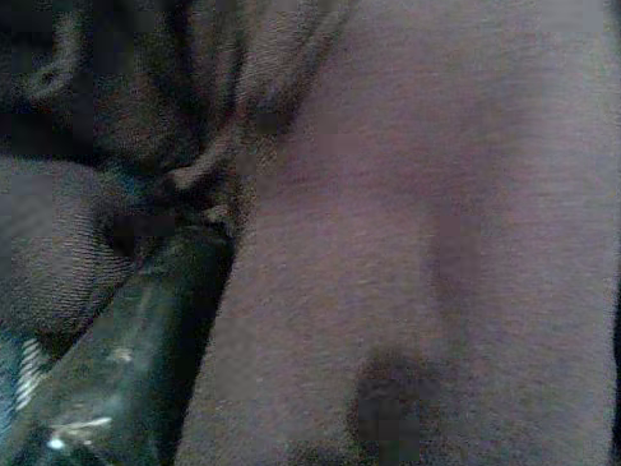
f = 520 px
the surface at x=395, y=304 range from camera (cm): 6
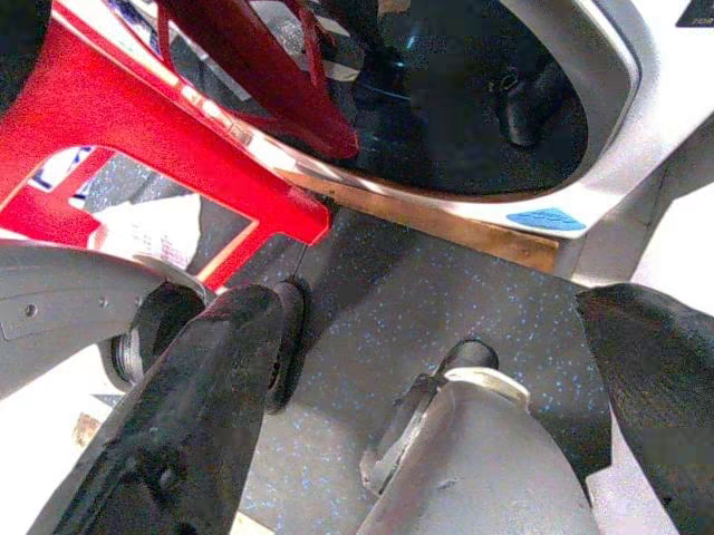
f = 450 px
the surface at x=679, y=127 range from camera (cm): 30
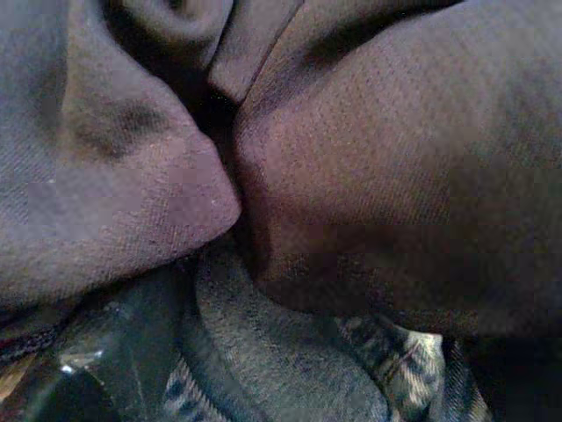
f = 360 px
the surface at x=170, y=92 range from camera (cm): 6
